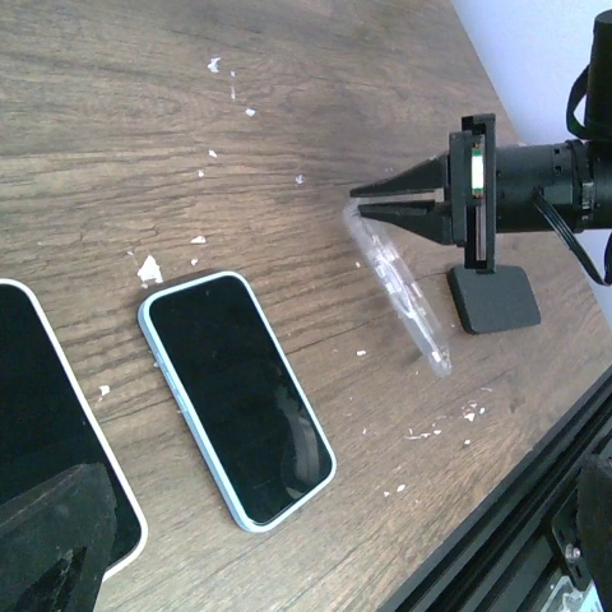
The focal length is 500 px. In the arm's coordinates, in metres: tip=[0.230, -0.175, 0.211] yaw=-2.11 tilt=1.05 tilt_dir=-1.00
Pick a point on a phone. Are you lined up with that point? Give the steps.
Phone: at (247, 411)
Where the gripper would land if it went straight down: (90, 531)
Gap right in the image ≈ 0.073 m
Gap up in the image ≈ 0.069 m
Image right, in the arm's axes = (cos(yaw), sin(yaw)) = (cos(-2.11), sin(-2.11)) = (-0.513, -0.858)
Image up, in the arm's axes = (-sin(yaw), cos(yaw)) = (0.858, -0.513)
Move = gap right × image right + gap up × image up = 0.073 × (-0.513, -0.858) + 0.069 × (0.858, -0.513) = (0.022, -0.098) m
Target = tip + move = (0.230, -0.175) + (0.022, -0.098) = (0.252, -0.273) m
Length of the move = √(0.022² + (-0.098)²) = 0.100 m
Lined up (within 0.02 m)? 0.100 ≥ 0.02, so no
